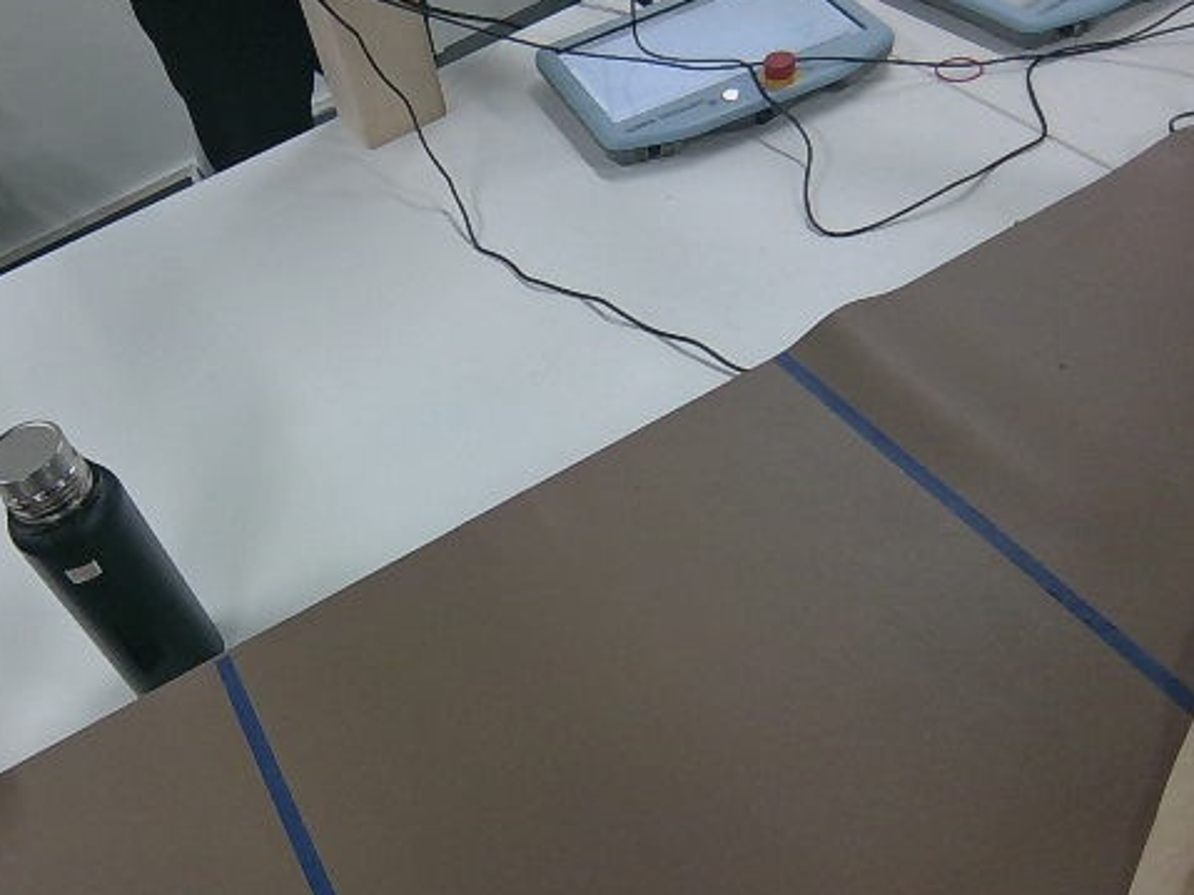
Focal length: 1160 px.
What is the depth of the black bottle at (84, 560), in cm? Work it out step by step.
Actual size: about 6.5 cm
Edges: (48, 585), (143, 521)
Size in pixels = sqrt((143 - 48)^2 + (585 - 521)^2) = 115 px
Distance from the camera = focal length * actual size / size in pixels = 1160 * 6.5 / 115 = 65.6 cm
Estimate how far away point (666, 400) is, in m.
0.890
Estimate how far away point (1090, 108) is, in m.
1.007
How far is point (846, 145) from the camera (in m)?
1.046
